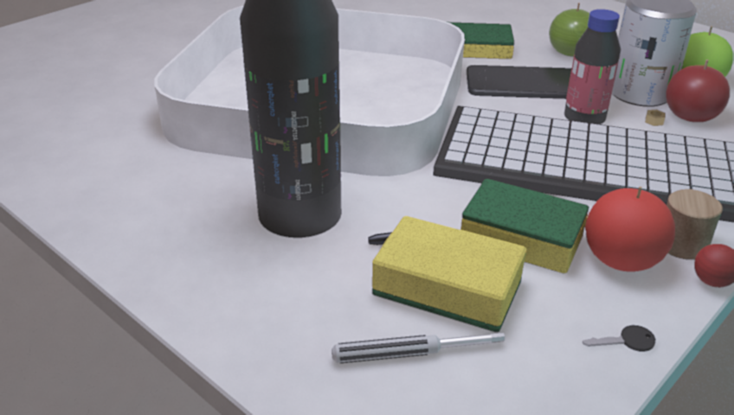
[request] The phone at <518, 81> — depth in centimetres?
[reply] 89.6 cm
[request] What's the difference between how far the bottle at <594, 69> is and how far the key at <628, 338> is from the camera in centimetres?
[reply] 22.9 cm
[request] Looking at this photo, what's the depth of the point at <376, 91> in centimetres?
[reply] 88.4 cm
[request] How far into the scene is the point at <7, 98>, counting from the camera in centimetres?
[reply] 87.1 cm
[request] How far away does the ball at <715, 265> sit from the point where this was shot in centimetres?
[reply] 59.2 cm
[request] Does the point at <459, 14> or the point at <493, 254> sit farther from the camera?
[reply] the point at <459, 14>
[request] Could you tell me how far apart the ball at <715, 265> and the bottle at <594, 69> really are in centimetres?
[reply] 27.5 cm
